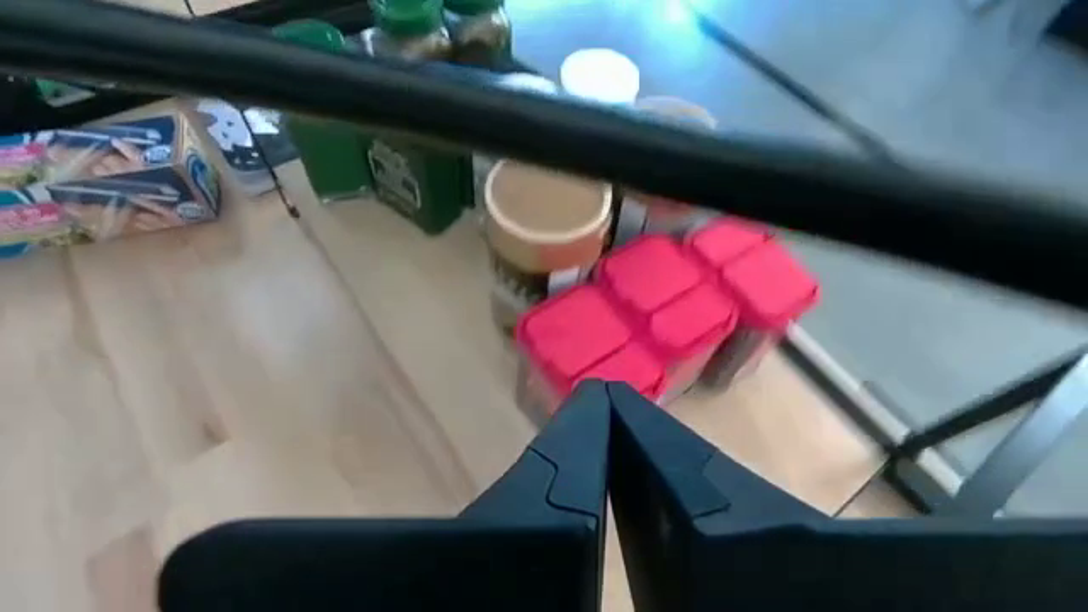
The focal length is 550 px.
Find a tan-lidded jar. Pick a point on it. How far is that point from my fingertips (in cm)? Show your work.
Where the fingertips would meet: pixel (606, 403), depth ≈ 10.9 cm
Tan-lidded jar: pixel (549, 206), depth ≈ 25.0 cm
Forward = object depth − fingertip depth = 25.0 − 10.9 = 14.1 cm
Right of the fingertips ≈ -1.2 cm
Down from the fingertips ≈ -6.5 cm
Distance = √(forward² + right² + down²) = √(14.1² + (-1.2)² + (-6.5)²) = 15.6 cm
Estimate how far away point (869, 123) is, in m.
1.877
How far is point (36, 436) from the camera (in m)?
0.328
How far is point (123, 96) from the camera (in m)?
0.470
